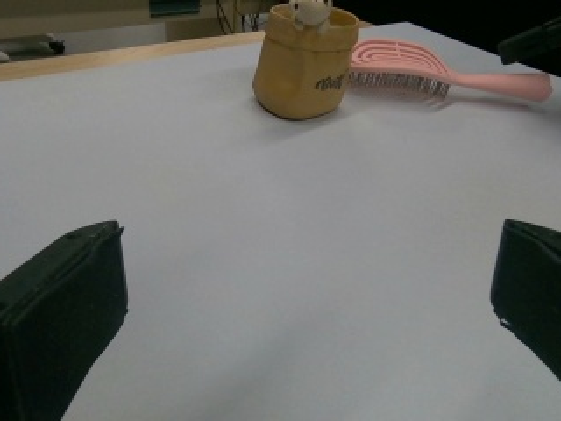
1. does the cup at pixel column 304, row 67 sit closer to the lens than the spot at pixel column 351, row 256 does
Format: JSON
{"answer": false}
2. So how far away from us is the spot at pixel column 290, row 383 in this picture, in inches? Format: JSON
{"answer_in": 6.2}
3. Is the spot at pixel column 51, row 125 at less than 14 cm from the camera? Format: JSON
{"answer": false}
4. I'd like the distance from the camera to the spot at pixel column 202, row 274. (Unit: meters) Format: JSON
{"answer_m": 0.193}
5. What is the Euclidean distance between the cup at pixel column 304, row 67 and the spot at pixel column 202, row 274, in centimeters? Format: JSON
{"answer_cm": 19.1}
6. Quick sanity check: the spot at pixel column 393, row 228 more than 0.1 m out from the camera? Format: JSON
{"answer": true}
